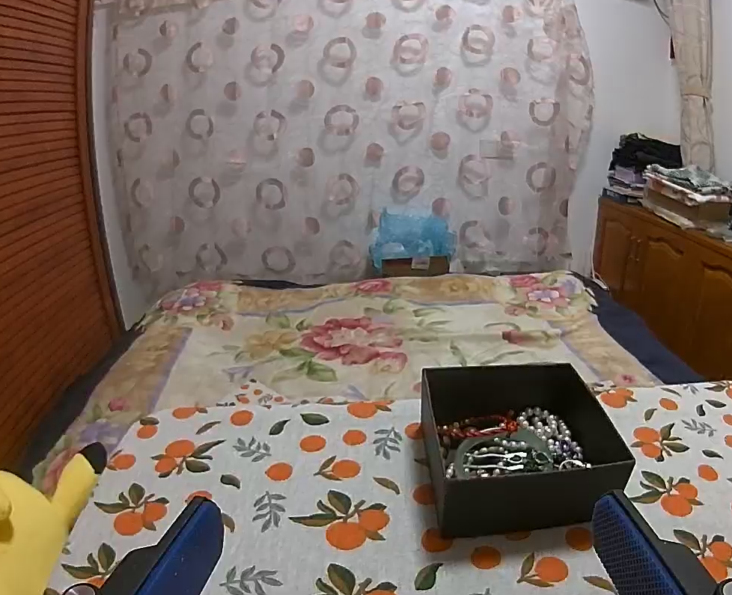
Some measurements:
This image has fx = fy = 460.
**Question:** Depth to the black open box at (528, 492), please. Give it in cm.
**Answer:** 24.7 centimetres.

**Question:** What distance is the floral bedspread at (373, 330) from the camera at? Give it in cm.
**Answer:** 123.3 centimetres.

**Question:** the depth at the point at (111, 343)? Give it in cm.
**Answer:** 118.9 centimetres.

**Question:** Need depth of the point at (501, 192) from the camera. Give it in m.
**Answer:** 2.111 metres.

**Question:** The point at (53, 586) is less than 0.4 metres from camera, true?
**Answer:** Yes.

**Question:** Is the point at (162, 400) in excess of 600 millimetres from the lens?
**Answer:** Yes.

